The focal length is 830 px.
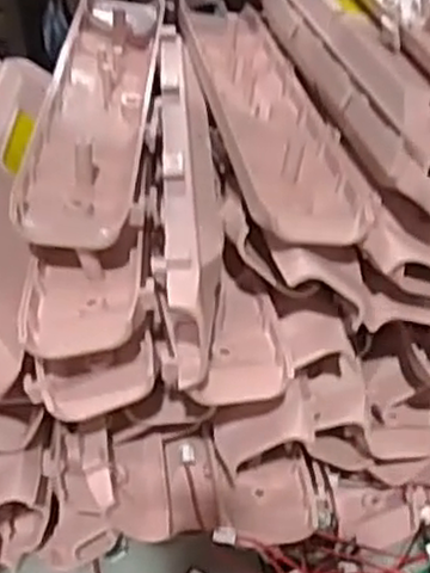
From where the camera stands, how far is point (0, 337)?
367mm

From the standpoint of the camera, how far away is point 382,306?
0.40 meters

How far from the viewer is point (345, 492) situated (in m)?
0.52

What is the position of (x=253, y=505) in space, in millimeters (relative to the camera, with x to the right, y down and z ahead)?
(22, 120, 449)

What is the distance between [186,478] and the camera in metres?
0.46

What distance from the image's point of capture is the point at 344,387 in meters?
0.44

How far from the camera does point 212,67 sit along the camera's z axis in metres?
0.50

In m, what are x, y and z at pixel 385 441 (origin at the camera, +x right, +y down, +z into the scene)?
(0.099, 0.090, 0.469)

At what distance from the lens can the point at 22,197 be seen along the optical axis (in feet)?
1.27

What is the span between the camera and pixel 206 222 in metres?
0.36

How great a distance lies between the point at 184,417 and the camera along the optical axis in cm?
42.3

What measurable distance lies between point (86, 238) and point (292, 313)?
10.5cm

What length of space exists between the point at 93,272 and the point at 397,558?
239 mm

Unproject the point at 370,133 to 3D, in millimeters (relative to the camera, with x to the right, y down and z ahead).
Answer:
(73, -71, 384)

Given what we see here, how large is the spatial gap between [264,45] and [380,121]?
16.2 centimetres

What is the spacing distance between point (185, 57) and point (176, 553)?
290 mm
